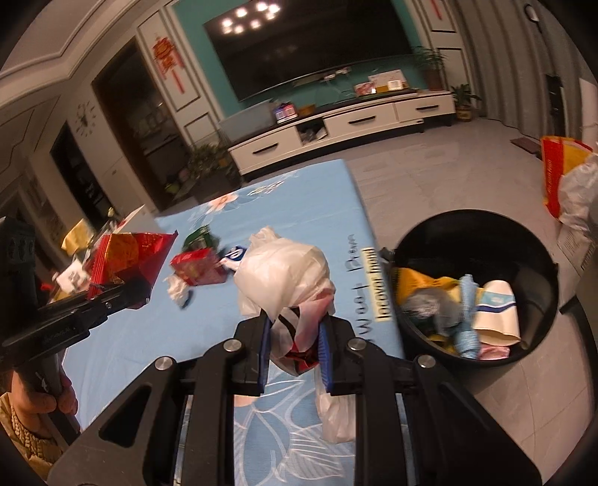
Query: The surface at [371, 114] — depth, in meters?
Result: ~1.563 meters
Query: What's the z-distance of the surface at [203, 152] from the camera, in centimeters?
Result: ~193.5 centimeters
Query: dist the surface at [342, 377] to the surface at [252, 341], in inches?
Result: ~1.4 inches
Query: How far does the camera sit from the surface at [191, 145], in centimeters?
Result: ~208.2 centimeters
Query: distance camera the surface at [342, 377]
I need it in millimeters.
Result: ~65 millimeters
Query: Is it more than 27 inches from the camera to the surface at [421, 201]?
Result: yes
